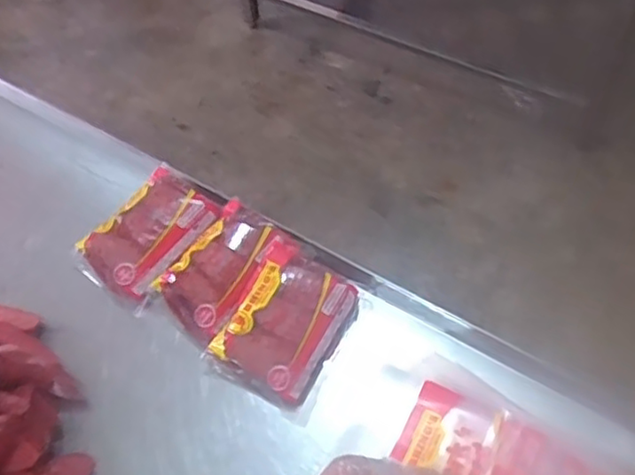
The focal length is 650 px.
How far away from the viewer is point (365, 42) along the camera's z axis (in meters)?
1.83

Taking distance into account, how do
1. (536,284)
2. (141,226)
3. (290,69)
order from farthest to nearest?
(290,69), (536,284), (141,226)

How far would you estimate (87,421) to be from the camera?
625mm

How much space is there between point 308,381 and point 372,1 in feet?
5.36

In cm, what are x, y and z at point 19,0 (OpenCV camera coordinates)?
(-92.9, -74.1, 204.0)

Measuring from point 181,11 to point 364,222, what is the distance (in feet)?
2.94

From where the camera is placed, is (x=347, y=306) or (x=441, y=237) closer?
(x=347, y=306)

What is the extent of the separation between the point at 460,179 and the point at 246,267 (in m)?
1.06

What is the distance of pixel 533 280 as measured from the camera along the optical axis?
1.50 meters

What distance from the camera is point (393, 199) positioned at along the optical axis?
1612 millimetres

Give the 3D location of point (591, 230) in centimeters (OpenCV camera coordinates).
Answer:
(63.9, -1.5, 152.0)

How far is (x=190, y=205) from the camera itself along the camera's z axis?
2.250 feet

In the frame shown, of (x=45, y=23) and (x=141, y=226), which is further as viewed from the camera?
(x=45, y=23)

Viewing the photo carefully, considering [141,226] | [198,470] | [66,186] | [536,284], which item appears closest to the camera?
[198,470]

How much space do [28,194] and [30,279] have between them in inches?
4.72

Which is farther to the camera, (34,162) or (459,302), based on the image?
(459,302)

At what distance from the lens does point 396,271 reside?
1571mm

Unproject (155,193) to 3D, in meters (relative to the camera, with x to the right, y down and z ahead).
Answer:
(-0.170, -0.046, 0.686)

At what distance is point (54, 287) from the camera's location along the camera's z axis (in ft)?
2.28

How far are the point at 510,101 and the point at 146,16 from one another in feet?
3.63

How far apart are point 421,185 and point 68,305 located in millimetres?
1088

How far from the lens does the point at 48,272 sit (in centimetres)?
70.4

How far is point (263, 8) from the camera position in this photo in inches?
72.74
